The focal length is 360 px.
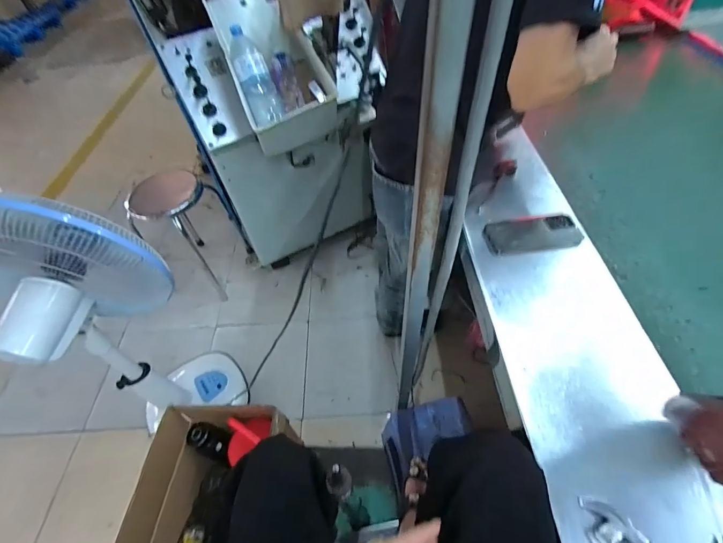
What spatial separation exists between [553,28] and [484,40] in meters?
0.246

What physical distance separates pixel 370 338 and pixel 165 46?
1.187 m

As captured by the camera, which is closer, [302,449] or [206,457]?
[302,449]

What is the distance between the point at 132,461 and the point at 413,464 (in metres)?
1.069

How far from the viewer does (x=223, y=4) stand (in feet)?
3.283

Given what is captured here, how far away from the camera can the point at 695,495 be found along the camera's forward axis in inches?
17.06

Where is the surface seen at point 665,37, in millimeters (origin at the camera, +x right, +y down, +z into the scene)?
(1136, -874, 1333)

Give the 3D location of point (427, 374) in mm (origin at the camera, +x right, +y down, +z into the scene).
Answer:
(247, 386, 1336)

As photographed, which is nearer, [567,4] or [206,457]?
[567,4]

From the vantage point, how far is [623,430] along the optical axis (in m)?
0.483

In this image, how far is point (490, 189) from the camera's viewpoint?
78.5 centimetres

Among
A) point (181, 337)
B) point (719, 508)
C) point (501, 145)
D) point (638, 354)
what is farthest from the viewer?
point (181, 337)

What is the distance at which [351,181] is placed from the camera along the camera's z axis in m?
1.567

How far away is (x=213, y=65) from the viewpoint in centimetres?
108.2

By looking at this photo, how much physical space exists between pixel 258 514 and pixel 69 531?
1.200 metres

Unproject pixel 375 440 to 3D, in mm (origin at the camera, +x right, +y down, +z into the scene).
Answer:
(49, 572, 1208)

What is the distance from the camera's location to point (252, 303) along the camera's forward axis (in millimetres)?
1639

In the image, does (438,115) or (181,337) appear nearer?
(438,115)

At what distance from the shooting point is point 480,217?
2.479ft

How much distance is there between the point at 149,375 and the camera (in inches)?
44.22

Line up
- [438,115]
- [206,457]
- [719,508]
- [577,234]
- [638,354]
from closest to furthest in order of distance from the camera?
1. [438,115]
2. [719,508]
3. [638,354]
4. [577,234]
5. [206,457]

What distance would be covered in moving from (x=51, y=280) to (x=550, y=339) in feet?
3.224

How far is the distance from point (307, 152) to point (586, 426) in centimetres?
116.9
